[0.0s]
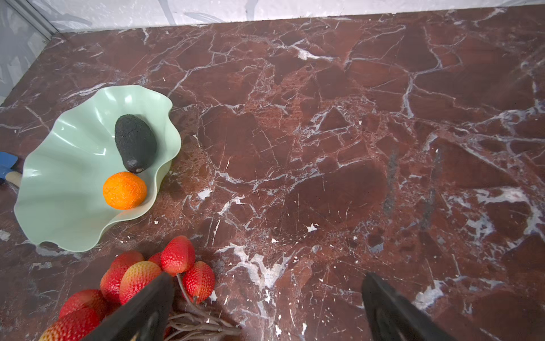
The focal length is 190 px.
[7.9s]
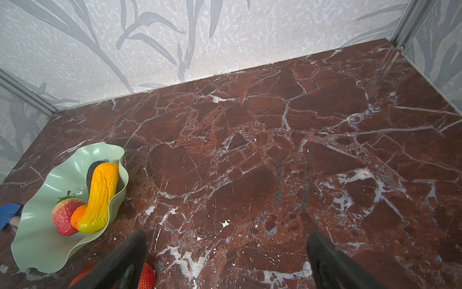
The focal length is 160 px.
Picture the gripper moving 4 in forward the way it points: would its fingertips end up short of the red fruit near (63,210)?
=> yes
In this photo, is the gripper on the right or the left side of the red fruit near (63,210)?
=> right
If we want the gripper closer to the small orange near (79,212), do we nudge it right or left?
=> left
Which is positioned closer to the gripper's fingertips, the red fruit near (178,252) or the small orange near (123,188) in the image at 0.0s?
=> red fruit
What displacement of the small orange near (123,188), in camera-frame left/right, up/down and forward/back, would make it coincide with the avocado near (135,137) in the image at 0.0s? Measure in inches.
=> 0.0 to the right; 2.6 up; 0.8 forward
